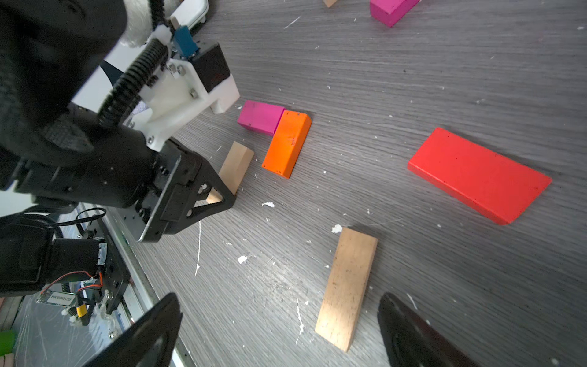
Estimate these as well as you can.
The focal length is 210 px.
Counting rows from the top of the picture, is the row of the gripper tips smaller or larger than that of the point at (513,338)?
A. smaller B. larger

A

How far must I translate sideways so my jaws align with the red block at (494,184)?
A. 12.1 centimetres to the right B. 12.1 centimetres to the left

A

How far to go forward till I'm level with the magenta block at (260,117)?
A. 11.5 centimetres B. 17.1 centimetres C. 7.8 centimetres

B

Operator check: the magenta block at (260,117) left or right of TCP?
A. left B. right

A

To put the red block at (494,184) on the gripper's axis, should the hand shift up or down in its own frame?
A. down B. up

B

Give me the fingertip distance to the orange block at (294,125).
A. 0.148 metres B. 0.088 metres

A

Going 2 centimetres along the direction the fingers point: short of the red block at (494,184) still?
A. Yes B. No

A

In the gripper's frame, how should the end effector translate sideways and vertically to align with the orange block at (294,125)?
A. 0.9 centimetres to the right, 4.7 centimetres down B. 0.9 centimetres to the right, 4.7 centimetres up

B

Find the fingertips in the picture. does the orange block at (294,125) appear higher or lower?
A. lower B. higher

B

